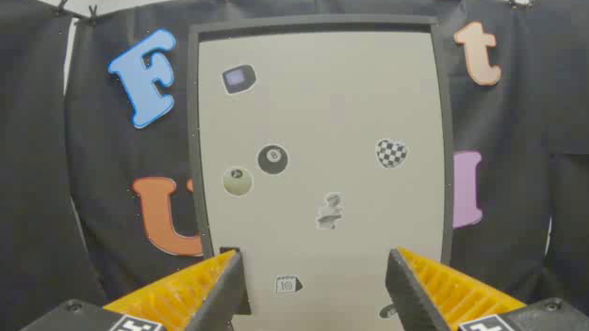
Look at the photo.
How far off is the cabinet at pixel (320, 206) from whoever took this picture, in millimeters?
The cabinet at pixel (320, 206) sits about 440 mm away.
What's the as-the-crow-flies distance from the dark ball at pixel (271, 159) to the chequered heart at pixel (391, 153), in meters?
approx 0.172 m
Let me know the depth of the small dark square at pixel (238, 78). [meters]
It's 0.426 m away.
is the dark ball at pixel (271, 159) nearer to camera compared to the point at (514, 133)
yes
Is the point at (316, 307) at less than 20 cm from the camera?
no
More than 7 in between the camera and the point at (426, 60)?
yes
